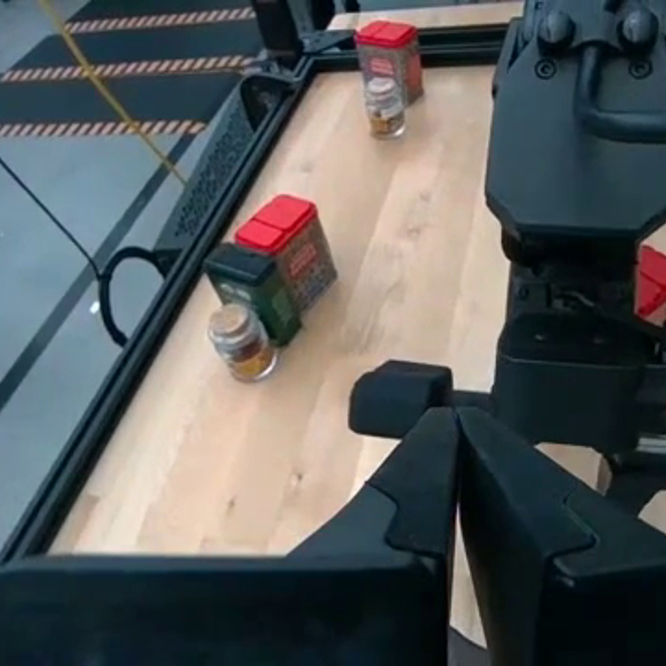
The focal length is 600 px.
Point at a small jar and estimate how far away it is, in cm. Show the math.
Position in the image: (245, 348)
Opposite edges: (222, 308), (262, 377)
Span in pixels = √((262 − 222)² + (377 − 308)²) = 80 px
Physical span ≈ 6.4 cm
Depth = focal length × physical span ÷ span in pixels = 600 × 6.4 ÷ 80 = 48.0 cm
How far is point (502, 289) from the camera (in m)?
0.514
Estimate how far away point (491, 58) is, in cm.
75.3
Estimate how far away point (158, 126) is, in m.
2.554
